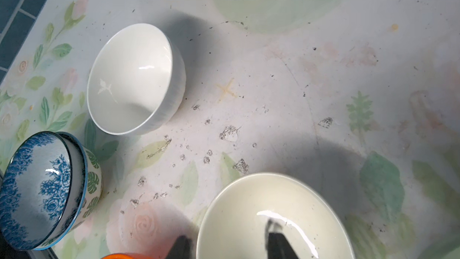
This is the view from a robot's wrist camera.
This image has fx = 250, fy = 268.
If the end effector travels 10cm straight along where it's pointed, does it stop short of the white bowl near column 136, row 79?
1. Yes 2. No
1. Yes
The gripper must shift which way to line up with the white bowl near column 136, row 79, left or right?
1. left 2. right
1. left
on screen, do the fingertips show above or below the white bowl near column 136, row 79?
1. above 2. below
2. below
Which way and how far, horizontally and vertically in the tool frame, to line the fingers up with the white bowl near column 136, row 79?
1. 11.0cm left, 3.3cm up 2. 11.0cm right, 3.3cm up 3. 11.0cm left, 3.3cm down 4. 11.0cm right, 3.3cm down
3. 11.0cm left, 3.3cm down
